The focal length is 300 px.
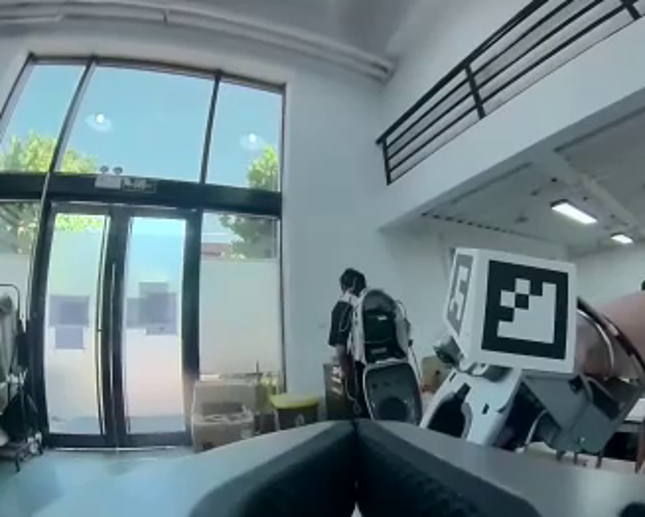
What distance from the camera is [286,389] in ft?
11.160

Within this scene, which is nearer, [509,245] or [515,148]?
[515,148]

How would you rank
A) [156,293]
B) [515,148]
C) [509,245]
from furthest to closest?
[509,245]
[156,293]
[515,148]

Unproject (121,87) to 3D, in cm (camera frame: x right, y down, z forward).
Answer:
(-290.0, -244.5, 361.7)

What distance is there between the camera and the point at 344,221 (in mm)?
4115

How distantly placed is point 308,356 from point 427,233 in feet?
8.788

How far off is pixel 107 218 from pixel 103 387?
6.380ft

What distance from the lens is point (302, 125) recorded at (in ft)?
13.881

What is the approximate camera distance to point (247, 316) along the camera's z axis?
360.5cm

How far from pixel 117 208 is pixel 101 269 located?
0.752 metres

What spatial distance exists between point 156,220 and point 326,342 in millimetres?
2577

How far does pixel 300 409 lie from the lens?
2.777 metres

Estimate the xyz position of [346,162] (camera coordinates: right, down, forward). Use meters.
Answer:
(0.336, -1.426, 4.332)

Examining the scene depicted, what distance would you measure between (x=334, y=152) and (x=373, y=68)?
1749 mm

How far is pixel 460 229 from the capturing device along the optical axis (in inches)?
193.23

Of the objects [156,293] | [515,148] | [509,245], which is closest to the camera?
[515,148]

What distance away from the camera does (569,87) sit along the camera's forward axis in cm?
178.4

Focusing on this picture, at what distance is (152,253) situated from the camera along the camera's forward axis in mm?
3347

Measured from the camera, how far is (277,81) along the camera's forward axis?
4.466 m

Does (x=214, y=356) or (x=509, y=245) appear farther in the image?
(x=509, y=245)

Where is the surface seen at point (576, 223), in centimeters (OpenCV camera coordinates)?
(466.8, -71.4, 439.1)

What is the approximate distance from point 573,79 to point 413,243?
3.065m

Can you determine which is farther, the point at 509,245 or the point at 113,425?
the point at 509,245
